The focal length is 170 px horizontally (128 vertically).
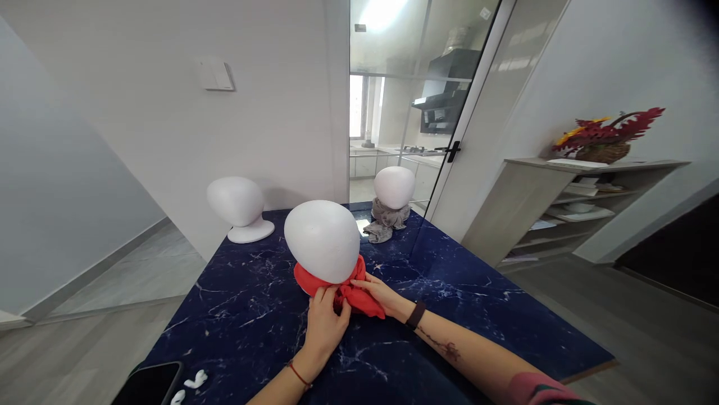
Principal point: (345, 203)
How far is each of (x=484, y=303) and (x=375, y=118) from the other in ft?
11.37

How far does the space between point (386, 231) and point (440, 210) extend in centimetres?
100.1

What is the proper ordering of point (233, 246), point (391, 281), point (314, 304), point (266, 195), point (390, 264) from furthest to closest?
1. point (266, 195)
2. point (233, 246)
3. point (390, 264)
4. point (391, 281)
5. point (314, 304)

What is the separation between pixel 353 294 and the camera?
362mm

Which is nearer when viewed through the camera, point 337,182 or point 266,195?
point 266,195

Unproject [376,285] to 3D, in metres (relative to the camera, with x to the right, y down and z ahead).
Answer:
(0.065, 0.230, 0.368)

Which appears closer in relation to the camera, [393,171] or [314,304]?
[314,304]

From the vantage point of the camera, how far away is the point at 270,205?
804 millimetres

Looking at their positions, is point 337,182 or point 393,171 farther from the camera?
point 337,182

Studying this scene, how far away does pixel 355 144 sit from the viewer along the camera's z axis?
3018 mm

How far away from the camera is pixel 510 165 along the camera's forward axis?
3.328ft

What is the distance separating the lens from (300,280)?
1.312 feet

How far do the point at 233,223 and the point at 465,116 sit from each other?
1.38 metres

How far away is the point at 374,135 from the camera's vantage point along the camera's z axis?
119.43 inches

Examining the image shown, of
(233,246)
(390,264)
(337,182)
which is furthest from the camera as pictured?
(337,182)

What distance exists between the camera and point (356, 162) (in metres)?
3.21

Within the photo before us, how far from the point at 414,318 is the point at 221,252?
1.985 feet

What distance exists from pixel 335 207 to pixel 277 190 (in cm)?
49.2

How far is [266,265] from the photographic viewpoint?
0.52 m

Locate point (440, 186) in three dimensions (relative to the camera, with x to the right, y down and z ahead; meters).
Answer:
(0.734, -0.170, 1.344)

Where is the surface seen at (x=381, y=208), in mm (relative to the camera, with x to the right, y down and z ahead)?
(148, 31, 707)

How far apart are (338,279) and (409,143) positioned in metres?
2.87

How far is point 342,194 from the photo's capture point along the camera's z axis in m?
0.90
